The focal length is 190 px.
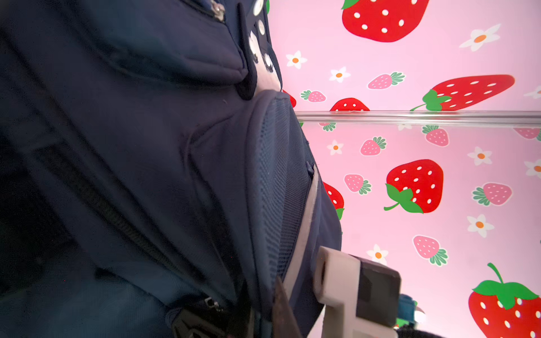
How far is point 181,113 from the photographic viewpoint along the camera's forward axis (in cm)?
10.0

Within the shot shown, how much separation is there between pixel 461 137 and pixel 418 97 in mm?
202

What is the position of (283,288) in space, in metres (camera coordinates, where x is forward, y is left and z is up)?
(0.087, -0.009, -0.048)

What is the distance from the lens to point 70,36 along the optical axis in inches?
2.68

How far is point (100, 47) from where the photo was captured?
72 millimetres

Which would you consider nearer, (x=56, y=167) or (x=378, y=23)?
(x=56, y=167)

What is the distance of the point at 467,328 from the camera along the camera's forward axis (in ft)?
1.733

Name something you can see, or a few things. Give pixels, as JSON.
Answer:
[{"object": "mesh pocket", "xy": [281, 175]}]

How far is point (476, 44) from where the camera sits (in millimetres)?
449

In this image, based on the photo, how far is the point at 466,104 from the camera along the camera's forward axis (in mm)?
616

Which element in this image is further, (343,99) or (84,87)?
(343,99)

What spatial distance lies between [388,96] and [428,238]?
18.01 inches

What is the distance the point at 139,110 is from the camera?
8.4 centimetres

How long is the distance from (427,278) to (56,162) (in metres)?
0.831

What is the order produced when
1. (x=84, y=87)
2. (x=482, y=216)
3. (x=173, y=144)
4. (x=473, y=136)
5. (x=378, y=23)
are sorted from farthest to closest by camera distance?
(x=473, y=136) → (x=482, y=216) → (x=378, y=23) → (x=173, y=144) → (x=84, y=87)

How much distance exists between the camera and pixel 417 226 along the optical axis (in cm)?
62.1

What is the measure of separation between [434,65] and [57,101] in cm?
74.7

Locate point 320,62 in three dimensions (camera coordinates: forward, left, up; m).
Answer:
(0.570, -0.174, 0.324)
